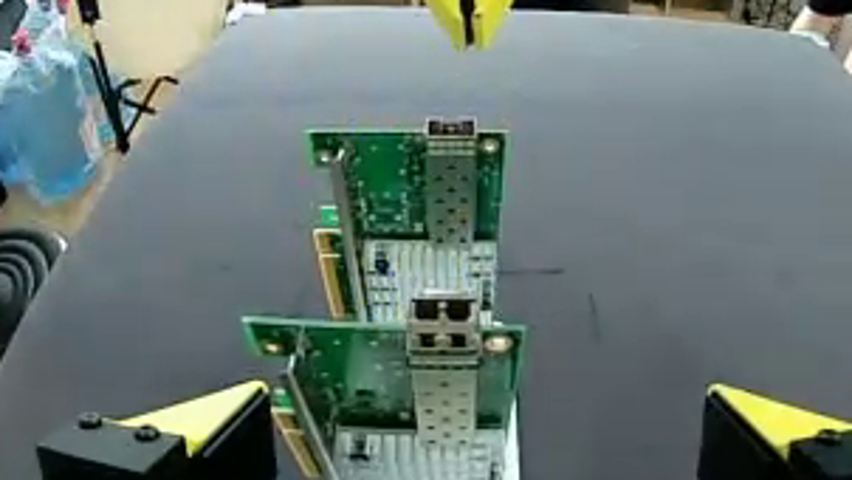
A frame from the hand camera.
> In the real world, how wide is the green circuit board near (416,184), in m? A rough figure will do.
approx. 0.05 meters
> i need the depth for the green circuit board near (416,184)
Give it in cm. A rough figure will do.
approx. 20 centimeters
